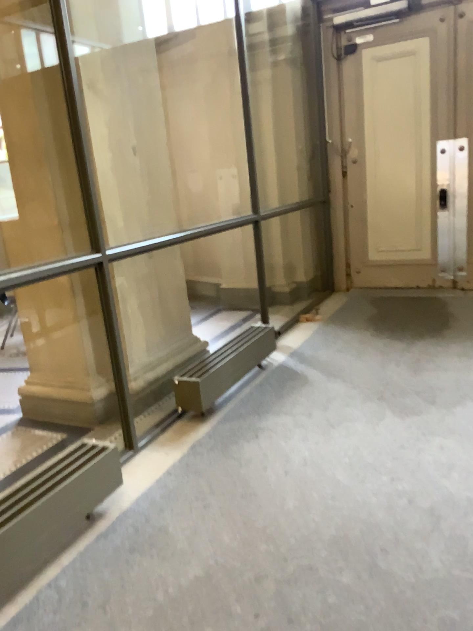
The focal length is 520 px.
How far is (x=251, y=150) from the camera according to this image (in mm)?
4289

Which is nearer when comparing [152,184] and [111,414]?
[111,414]

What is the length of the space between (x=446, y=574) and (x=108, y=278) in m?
2.02

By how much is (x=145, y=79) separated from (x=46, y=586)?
313 cm

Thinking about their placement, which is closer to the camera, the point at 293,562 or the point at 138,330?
the point at 293,562

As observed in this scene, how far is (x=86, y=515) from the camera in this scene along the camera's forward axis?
2340 mm

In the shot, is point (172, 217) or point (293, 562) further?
point (172, 217)

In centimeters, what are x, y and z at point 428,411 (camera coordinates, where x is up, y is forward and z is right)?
(-59, 311, 114)

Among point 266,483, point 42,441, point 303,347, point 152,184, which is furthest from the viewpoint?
point 303,347

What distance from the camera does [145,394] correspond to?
3602 mm

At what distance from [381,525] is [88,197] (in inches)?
86.6

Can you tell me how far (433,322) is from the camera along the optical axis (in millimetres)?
4844

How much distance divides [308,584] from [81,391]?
2149 mm

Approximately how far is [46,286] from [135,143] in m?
1.14

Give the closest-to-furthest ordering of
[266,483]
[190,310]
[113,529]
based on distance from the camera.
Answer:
[113,529] < [266,483] < [190,310]

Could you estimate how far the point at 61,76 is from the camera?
3.08m

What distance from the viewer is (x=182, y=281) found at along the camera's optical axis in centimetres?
418

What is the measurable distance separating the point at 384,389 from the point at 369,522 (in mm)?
1422

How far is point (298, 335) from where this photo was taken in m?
4.84

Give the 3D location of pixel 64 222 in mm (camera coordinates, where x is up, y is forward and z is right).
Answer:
(575, 3256, -1086)

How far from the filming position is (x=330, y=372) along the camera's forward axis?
12.8 ft

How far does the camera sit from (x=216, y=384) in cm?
338

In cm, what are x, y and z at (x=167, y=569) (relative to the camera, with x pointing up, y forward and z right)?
(-100, 204, -27)
